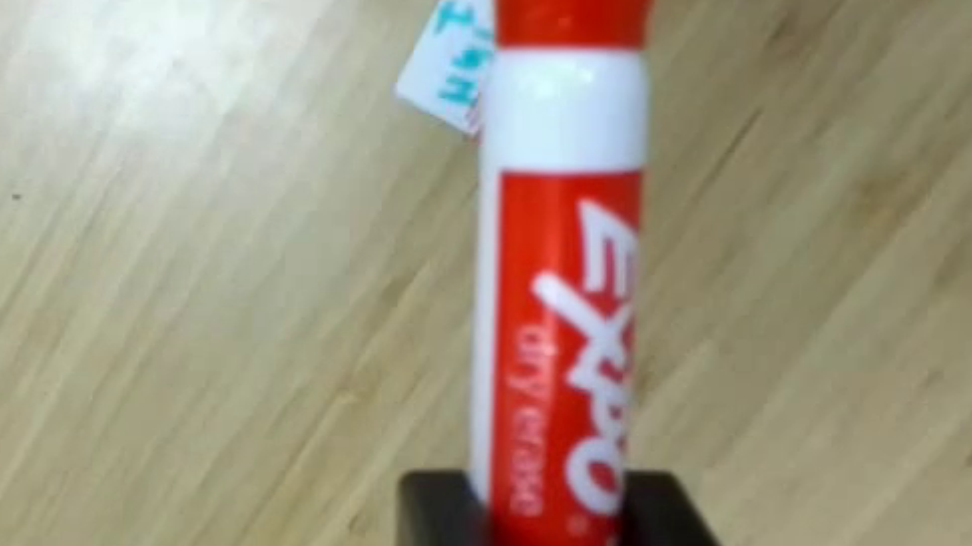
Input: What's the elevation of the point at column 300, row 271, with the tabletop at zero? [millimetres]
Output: 0 millimeters
